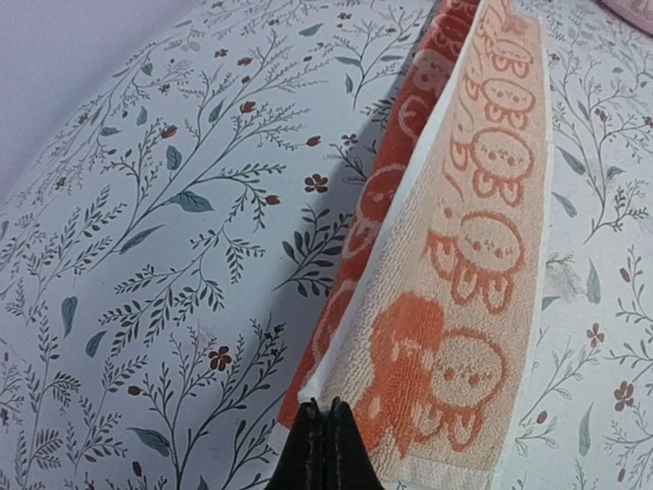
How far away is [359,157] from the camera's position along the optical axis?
0.783ft

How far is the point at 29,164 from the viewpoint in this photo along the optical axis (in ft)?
0.975

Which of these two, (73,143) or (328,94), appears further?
(73,143)

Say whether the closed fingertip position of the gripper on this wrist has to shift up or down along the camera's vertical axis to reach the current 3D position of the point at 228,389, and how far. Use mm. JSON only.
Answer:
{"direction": "down", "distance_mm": 32}

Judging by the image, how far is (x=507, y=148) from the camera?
22.6cm

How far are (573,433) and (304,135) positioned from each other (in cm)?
27.1

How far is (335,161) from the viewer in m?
0.239

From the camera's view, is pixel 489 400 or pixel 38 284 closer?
pixel 489 400

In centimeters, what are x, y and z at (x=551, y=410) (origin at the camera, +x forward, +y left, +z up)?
(15.1, -12.8, -9.6)

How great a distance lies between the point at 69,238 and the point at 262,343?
195 mm

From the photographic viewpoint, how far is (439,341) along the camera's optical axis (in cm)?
17.1

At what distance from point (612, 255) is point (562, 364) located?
9.0cm

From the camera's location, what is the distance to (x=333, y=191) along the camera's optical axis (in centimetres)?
22.9

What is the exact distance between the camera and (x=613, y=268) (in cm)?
18.0

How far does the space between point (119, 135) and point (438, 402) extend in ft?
1.115

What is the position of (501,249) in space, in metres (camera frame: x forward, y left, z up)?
(0.194, -0.109, -0.006)

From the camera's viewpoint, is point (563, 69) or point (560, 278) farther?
point (563, 69)

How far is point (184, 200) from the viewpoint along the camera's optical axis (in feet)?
0.788

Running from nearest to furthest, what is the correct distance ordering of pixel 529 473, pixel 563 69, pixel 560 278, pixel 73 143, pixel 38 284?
pixel 529 473 → pixel 560 278 → pixel 38 284 → pixel 563 69 → pixel 73 143

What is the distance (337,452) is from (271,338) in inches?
5.04

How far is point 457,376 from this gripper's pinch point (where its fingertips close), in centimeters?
10.2

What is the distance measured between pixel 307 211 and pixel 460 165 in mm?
107

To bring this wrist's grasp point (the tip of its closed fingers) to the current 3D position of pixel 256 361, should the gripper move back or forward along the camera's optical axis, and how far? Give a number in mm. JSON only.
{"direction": "forward", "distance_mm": 91}

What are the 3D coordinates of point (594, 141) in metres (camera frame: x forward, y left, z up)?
(0.227, -0.231, 0.084)

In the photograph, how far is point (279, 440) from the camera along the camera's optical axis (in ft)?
0.537

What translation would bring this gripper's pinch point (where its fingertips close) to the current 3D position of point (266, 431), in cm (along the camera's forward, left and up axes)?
(7.3, 3.1, -5.1)

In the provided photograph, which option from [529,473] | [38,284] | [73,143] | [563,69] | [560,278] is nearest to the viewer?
[529,473]
